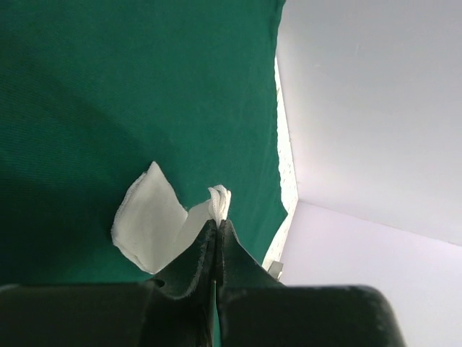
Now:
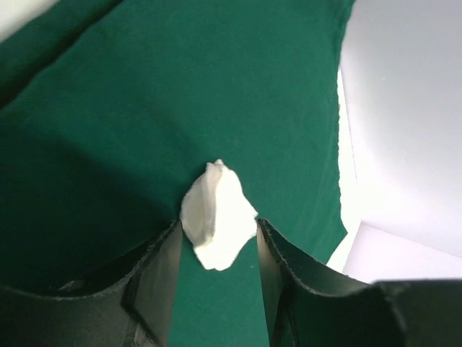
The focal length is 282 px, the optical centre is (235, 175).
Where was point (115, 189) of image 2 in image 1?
[16, 216]
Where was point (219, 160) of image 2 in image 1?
[154, 163]
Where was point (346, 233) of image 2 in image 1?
[286, 213]
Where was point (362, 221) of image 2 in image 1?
[299, 199]
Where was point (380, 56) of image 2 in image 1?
[314, 42]
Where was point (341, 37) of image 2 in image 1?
[277, 22]
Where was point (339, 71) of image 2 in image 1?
[276, 57]
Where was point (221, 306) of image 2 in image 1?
hidden
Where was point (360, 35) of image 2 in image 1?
[295, 20]
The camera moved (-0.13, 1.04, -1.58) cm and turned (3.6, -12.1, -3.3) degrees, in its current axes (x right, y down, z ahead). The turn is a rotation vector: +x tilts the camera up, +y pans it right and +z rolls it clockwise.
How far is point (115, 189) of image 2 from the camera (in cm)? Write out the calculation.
In image 1: (16, 216)
Lens distortion: small
Without the rotation = (16, 216) rotated by (-3.6, 12.1, 3.3) degrees = (96, 218)
Parallax in y = 218 - 189 = 29 px
Pixels from centre = 218 - 175 = 43 px
Depth = (focal length * move down - pixels from centre * move ahead) / parallax = (282 * 1.04 - 43 * (-1.58)) / 29 = (293.28 - (-67.94)) / 29 = 361.22 / 29 = 12.5 cm
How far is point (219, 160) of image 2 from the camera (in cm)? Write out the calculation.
In image 1: (154, 163)
Lens distortion: small
Without the rotation = (154, 163) rotated by (-3.6, 12.1, 3.3) degrees = (216, 178)
Parallax in y = 178 - 160 = 18 px
Pixels from centre = 178 - 175 = 3 px
Depth = (focal length * move down - pixels from centre * move ahead) / parallax = (282 * 1.04 - 3 * (-1.58)) / 18 = (293.28 - (-4.74)) / 18 = 298.02 / 18 = 16.6 cm
